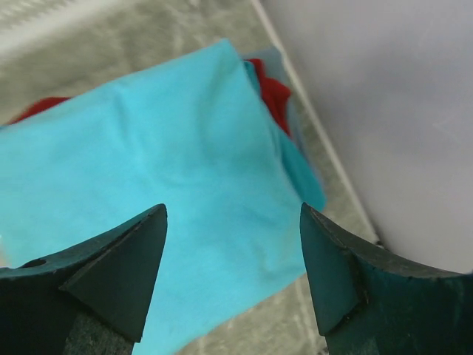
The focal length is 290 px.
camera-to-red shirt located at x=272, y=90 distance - 26.5 centimeters
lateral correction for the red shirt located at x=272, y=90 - Right
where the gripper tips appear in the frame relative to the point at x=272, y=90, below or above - Below
